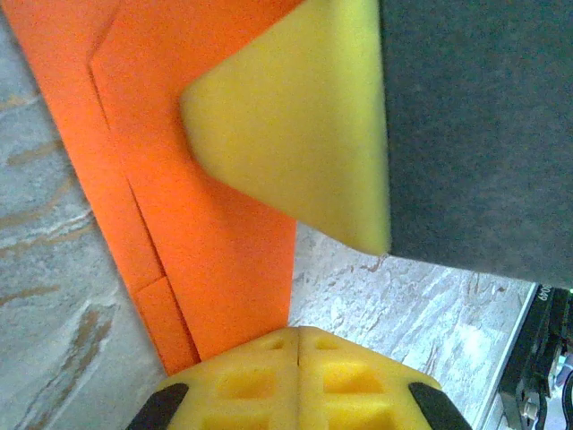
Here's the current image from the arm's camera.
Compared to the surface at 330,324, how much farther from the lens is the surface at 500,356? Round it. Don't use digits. eleven centimetres
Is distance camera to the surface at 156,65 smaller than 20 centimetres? yes
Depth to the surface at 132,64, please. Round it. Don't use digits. six centimetres
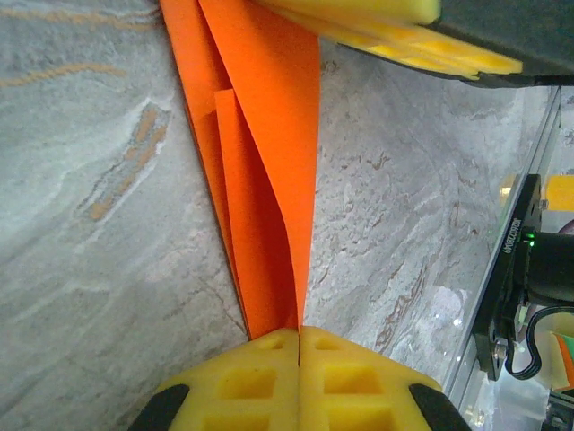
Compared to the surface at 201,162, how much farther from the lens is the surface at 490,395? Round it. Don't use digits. twenty-one centimetres
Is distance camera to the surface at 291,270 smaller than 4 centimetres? no
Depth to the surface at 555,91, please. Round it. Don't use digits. forty-four centimetres
